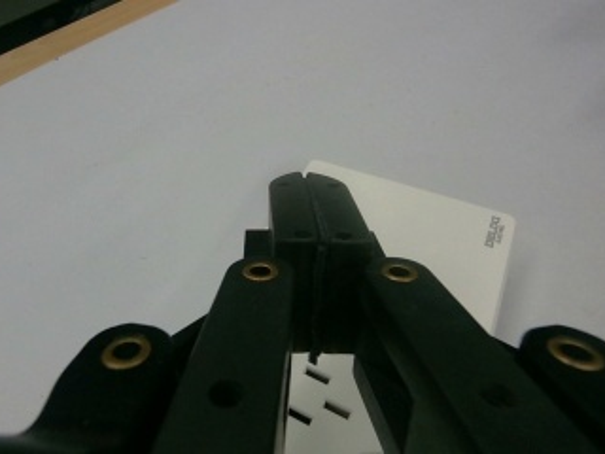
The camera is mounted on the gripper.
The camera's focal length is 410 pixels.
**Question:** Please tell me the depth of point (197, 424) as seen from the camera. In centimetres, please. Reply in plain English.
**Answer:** The z-distance from the camera to point (197, 424) is 4.7 cm.

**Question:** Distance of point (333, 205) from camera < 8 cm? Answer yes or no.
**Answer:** No.

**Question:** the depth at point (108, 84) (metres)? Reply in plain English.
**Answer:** From where the picture was taken, point (108, 84) is about 0.281 m away.

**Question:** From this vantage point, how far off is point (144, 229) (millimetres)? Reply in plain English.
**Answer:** Point (144, 229) sits 197 mm from the camera.

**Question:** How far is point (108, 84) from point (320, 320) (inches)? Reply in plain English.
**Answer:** The estimated distance from point (320, 320) to point (108, 84) is 10.5 in.

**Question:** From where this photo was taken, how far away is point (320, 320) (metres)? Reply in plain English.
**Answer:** The camera is separated from point (320, 320) by 0.089 m.

